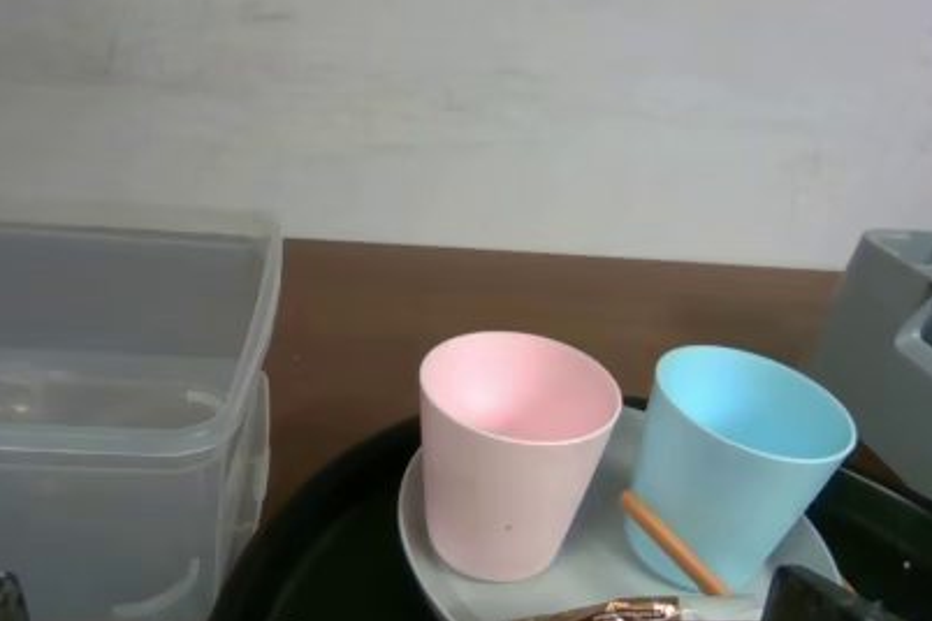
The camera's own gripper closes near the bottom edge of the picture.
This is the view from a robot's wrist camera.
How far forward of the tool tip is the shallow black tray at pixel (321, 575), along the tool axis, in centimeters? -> About 17 centimeters.
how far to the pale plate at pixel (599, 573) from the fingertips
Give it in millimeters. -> Something like 257 millimeters.
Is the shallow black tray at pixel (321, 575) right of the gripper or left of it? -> For the shallow black tray at pixel (321, 575), it's left.
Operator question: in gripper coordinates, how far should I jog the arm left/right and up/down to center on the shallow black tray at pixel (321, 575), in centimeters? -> The alignment correction needed for the shallow black tray at pixel (321, 575) in the gripper's frame is 3 centimeters left and 15 centimeters down.
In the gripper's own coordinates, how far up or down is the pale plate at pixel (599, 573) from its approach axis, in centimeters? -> In gripper coordinates, the vertical correction needed to align with the pale plate at pixel (599, 573) is 16 centimeters down.
